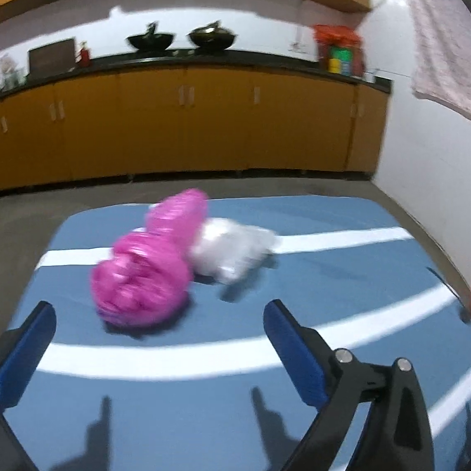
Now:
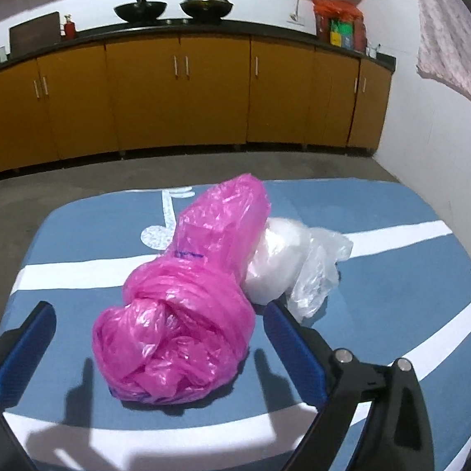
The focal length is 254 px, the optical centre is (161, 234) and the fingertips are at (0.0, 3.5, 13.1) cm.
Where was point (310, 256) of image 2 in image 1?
[239, 242]
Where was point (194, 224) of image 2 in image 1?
[156, 217]
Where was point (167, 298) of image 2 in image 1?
[132, 250]
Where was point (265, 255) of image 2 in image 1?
[205, 239]
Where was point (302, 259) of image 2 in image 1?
[232, 244]
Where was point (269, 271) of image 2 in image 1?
[207, 249]
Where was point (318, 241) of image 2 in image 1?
[250, 233]
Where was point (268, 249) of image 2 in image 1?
[207, 235]
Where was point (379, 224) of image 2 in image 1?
[327, 229]
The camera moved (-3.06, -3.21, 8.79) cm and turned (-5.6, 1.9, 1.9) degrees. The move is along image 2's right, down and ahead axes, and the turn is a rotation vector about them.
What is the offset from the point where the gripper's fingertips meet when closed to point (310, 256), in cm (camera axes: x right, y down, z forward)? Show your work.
Match in image 1: (239, 242)
Lens distortion: too large to triangulate
Estimated depth ~ 14.0 cm
Right of the camera ~ 9.4 cm
Down from the camera ~ 1.4 cm
Offset = (right, down, depth) - fingertips = (9.4, 1.4, 14.0) - (0.0, 3.5, 13.1) = (9.4, -2.1, 0.9) cm
Between the fingers? no
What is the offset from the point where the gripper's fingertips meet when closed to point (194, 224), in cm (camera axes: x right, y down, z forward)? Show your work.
Match in image 1: (156, 217)
Lens distortion: small
With the camera's turn undone = (156, 217) rotated by (5.6, -1.9, -1.9) degrees = (146, 192)
Parallax in x = 146 - 194 = -48 px
Pixels from centre = 146 - 161 = -15 px
Depth = (focal length * move right - pixels from centre * move ahead) / parallax = (254 * (-3.06) - (-15) * 8.79) / (-48) = (-777.24 - (-131.85)) / (-48) = -645.39 / (-48) = 13.4 cm
Right of the camera = (x - centre x) * depth / focal length = (194 - 161) * 13.4 / 254 = 1.7 cm
Down from the camera = (y - centre y) * depth / focal length = (224 - 234) * 13.4 / 254 = -0.5 cm
Offset = (right, down, depth) - fingertips = (1.7, -0.5, 13.4) - (0.0, 3.5, 13.1) = (1.7, -4.0, 0.3) cm
Between the fingers? no
